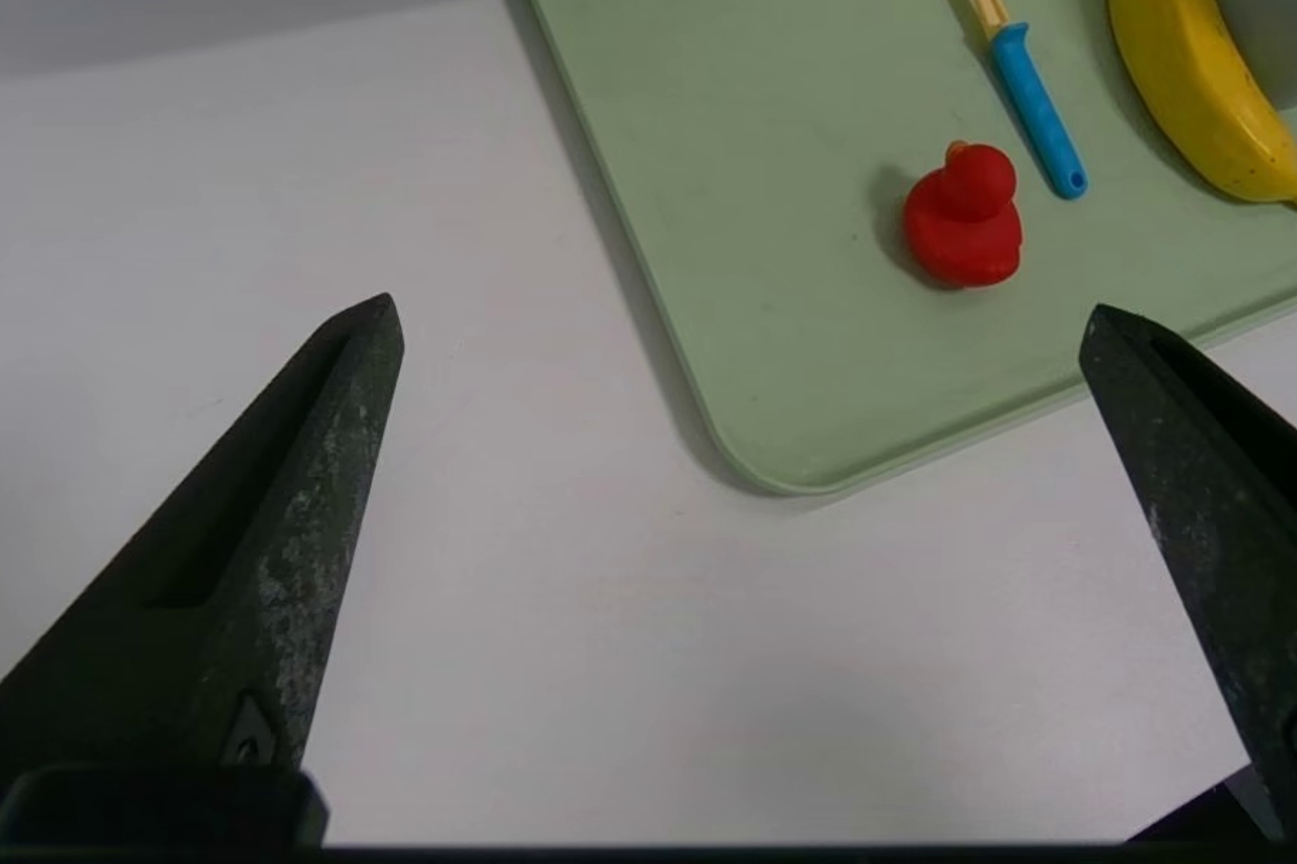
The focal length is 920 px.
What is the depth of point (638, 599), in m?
0.293
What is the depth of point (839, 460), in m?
0.323
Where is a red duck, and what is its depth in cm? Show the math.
Position in the image: (963, 225)
Endpoints: (963, 143), (963, 286)
Size in pixels = 286 − 143 = 143 px
Physical size ≈ 5.2 cm
Depth = focal length × physical size / size in pixels = 920 × 5.2 / 143 = 33.5 cm
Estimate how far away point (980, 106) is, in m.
0.390
